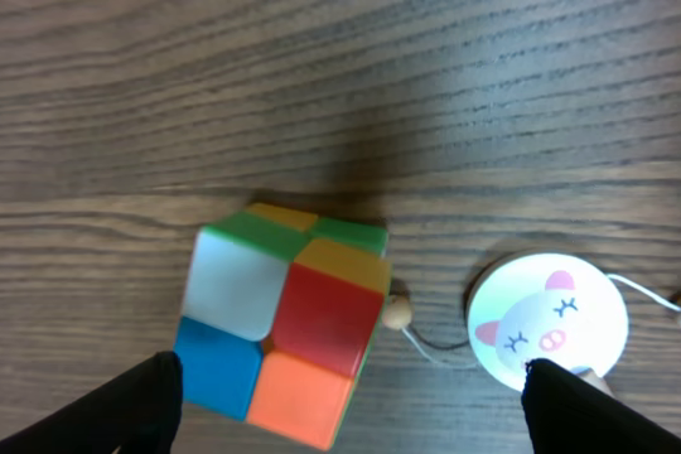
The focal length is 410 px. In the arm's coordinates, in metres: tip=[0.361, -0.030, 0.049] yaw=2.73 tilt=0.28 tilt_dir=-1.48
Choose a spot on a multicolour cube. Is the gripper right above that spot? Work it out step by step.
Multicolour cube: at (288, 284)
Going straight down, the gripper lands at: (356, 357)
Offset right in the image ≈ -0.017 m
Offset up in the image ≈ 0.019 m
Image right, in the arm's axes = (cos(yaw), sin(yaw)) = (cos(2.73), sin(2.73)) = (-0.916, 0.400)
Image up, in the arm's axes = (-sin(yaw), cos(yaw)) = (-0.400, -0.916)
Move = offset right · image right + offset up · image up = -0.017 · (-0.916, 0.400) + 0.019 · (-0.400, -0.916) = (0.008, -0.024) m
Target = tip + move = (0.361, -0.030) + (0.008, -0.024) = (0.369, -0.054) m
Distance to move = √(0.008² + (-0.024)²) = 0.025 m
Lined up (within 0.02 m)? 0.025 ≥ 0.02, so no
